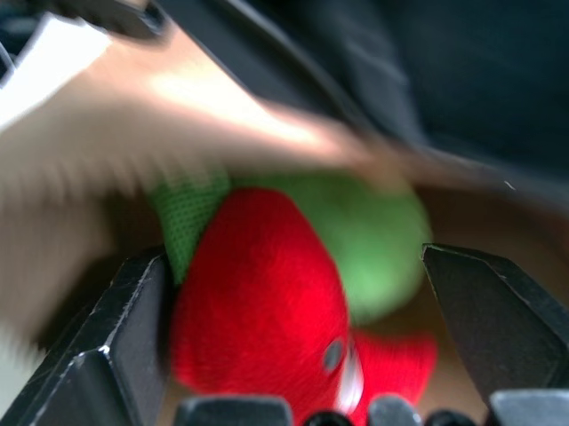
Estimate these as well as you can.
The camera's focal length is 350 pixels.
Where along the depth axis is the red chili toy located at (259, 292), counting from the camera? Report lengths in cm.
7.4

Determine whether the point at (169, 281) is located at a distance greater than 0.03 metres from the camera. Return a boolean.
true

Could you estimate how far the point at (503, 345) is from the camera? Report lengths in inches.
2.8

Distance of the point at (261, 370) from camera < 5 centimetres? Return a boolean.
false

